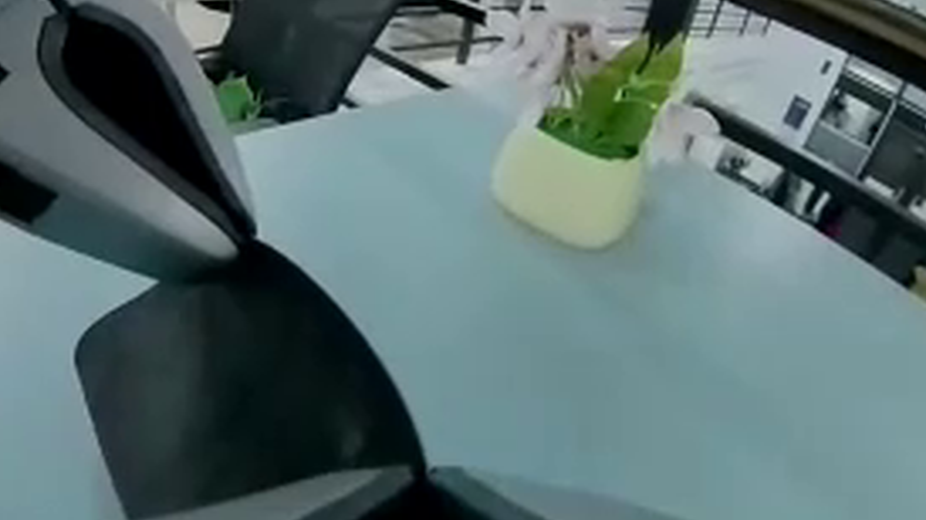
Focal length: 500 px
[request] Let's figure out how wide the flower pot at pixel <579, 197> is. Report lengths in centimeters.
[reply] My estimate is 6.9 centimeters.
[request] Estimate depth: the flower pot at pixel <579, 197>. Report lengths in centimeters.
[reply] About 37.7 centimeters from the camera.
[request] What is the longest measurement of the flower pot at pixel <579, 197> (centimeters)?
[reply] My estimate is 12.0 centimeters.
